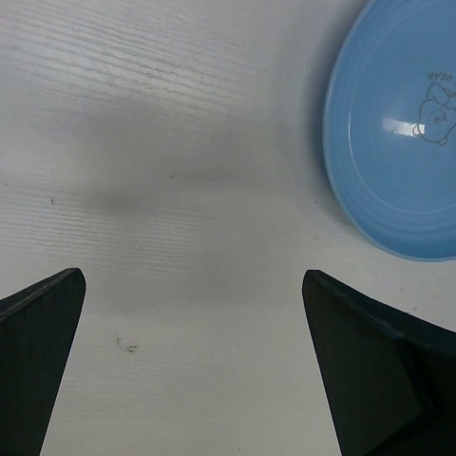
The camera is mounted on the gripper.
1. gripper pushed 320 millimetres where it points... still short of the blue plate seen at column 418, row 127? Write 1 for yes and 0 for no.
0
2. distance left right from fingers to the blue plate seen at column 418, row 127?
Right: 15.0 centimetres
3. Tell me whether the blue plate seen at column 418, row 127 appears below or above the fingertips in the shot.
Above
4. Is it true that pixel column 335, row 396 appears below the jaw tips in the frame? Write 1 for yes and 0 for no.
1
